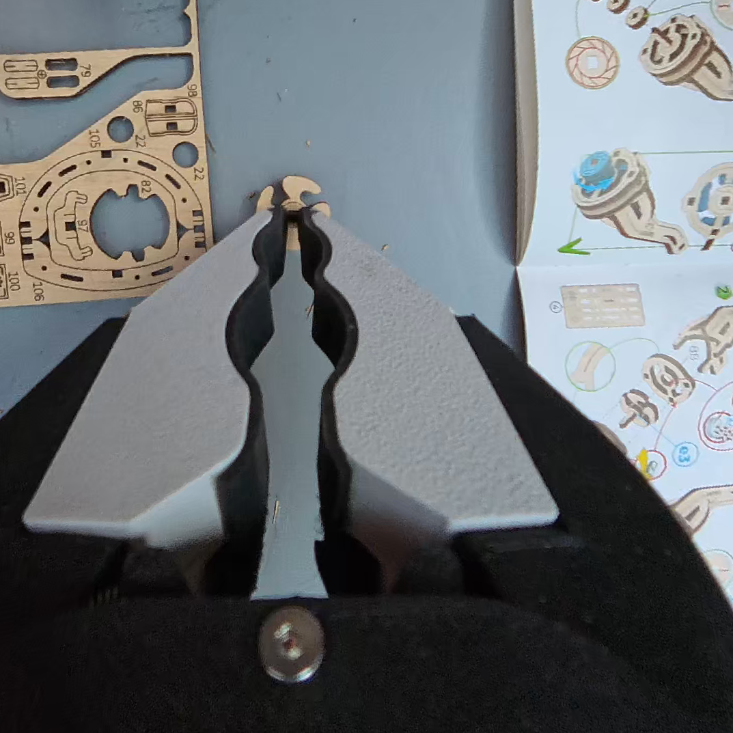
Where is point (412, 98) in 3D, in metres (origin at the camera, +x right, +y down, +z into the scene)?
(0.013, -0.083, 0.157)

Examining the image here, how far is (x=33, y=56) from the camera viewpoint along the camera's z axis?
13.3cm

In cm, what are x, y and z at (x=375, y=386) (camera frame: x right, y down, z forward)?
(0.1, 0.2, 8.5)

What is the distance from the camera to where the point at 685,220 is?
0.544ft

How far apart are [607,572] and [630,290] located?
0.130 meters

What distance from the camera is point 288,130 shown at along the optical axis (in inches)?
6.07

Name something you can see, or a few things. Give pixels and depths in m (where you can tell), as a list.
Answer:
- open instruction booklet [709, 101]: 0.154 m
- grey table [354, 44]: 0.151 m
- short peg [289, 199]

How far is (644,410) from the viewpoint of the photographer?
184 mm

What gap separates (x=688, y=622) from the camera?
2.59 inches

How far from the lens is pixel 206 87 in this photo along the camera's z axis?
0.147m

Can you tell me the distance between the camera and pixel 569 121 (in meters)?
0.150

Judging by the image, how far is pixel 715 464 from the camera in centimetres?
19.2
